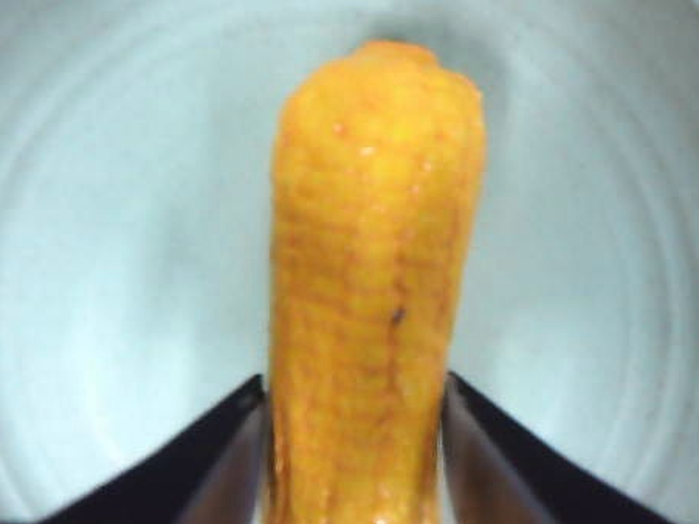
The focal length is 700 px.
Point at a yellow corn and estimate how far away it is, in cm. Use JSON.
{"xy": [380, 146], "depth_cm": 11.2}
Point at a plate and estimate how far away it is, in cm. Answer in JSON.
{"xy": [67, 110], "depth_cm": 14.4}
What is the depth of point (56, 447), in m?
0.16
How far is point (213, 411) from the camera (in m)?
0.11
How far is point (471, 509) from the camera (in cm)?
11.0
